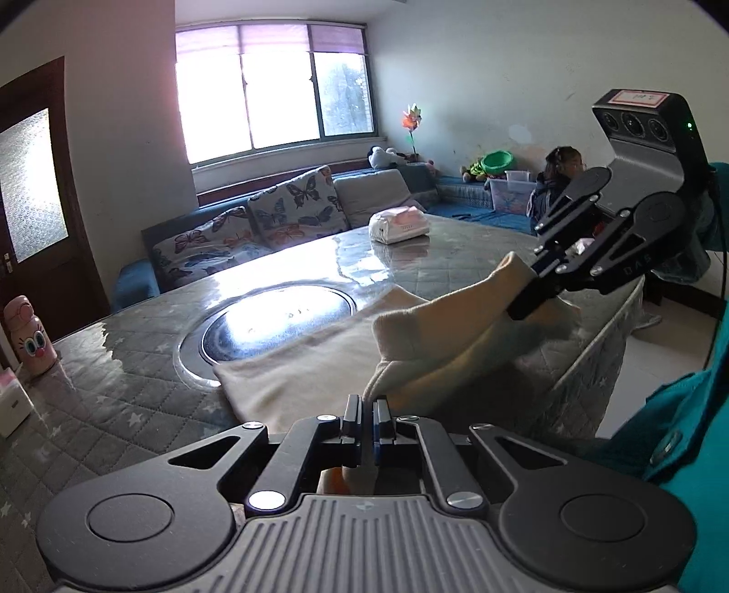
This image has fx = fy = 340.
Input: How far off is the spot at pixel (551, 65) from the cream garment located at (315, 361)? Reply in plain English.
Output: It's about 251.4 centimetres.
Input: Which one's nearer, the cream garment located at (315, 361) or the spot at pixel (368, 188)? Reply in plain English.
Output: Going with the cream garment located at (315, 361).
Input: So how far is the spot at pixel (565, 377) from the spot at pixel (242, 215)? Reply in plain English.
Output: Just about 196.1 centimetres.
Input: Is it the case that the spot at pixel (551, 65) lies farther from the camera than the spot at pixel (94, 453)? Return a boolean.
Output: True
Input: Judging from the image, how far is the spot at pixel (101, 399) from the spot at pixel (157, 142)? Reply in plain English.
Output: 196.0 centimetres
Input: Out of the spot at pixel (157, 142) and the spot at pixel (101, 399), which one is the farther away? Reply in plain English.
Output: The farther one is the spot at pixel (157, 142).
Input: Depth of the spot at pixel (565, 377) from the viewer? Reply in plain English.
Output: I'd say 29.8 centimetres.
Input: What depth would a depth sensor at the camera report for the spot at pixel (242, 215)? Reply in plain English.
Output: Looks like 187.2 centimetres.
